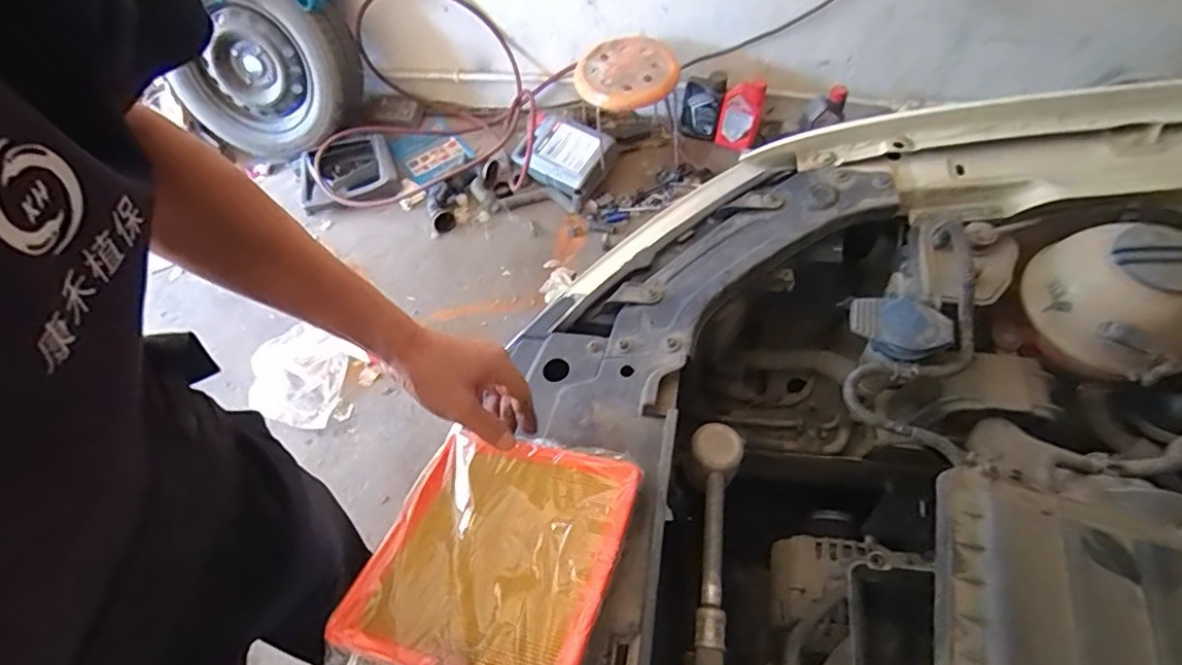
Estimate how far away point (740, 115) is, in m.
1.744
